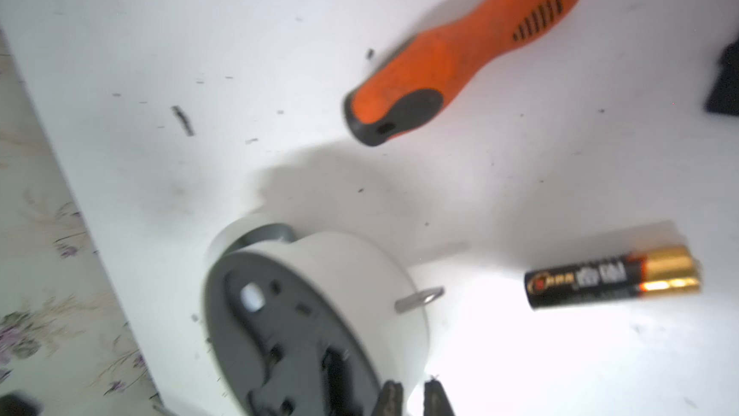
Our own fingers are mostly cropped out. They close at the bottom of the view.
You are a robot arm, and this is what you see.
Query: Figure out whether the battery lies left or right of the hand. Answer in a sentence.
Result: For alignment with the battery, the direction of travel is right.
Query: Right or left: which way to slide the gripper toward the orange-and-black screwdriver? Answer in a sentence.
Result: Relative to the end effector, the orange-and-black screwdriver falls on the right.
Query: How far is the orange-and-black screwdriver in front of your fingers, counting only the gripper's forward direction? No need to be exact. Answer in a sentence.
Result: The remaining forward travel before the fingers are even with the orange-and-black screwdriver is 4 cm.
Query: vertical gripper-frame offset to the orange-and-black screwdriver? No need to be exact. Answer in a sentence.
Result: The end-effector-frame vertical offset from the gripper line to the orange-and-black screwdriver comes out to 9 cm up.
